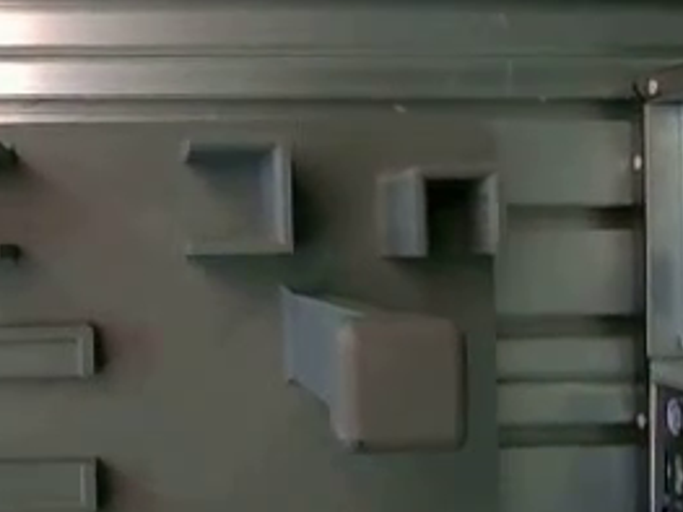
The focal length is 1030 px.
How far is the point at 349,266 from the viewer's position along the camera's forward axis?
37.2cm

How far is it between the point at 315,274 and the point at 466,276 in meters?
0.054

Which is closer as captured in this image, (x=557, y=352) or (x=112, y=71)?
(x=112, y=71)

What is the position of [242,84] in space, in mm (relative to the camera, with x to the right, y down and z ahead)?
(-36, -62, 370)

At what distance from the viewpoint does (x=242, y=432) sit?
36.5 centimetres

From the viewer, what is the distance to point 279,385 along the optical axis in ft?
1.205

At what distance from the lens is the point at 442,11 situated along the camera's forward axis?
38.4cm

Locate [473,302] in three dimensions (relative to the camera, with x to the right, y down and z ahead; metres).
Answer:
(0.046, 0.016, 0.382)

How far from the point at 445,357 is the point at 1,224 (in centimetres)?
18.4

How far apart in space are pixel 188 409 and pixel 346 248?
80mm

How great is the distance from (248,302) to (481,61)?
0.123m

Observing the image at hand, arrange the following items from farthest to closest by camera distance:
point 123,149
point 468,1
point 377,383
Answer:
point 468,1 → point 123,149 → point 377,383

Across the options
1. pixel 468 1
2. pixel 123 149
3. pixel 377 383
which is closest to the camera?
pixel 377 383

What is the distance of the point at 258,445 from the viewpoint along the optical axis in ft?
1.201

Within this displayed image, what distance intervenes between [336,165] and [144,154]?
6.9cm

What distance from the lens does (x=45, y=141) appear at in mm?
351

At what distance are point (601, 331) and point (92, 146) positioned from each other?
0.648ft

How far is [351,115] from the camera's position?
378 mm

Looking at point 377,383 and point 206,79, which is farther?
point 206,79

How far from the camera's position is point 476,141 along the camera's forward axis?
0.383 meters

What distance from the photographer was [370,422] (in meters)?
0.232

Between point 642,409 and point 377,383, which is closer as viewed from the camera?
point 377,383

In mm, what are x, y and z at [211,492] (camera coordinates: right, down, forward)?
(-46, 83, 363)
